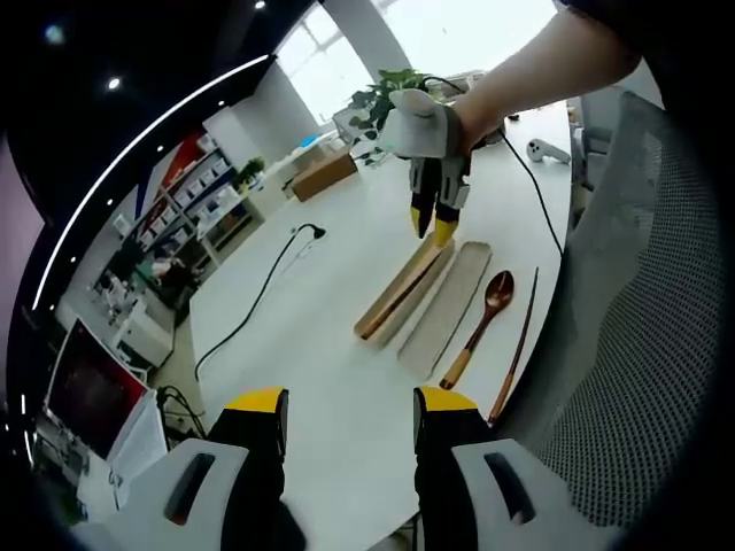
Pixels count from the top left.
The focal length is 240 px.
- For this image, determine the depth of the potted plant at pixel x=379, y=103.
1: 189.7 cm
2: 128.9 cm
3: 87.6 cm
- 3
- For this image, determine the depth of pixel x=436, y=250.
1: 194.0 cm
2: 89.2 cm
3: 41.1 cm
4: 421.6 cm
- 3
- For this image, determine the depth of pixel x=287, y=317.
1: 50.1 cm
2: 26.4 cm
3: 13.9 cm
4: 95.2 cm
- 1
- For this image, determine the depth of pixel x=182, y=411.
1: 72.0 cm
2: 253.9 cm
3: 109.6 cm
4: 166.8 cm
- 4
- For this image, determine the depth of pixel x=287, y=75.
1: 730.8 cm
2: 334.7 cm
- 2
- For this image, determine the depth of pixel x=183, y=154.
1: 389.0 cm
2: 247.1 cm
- 1
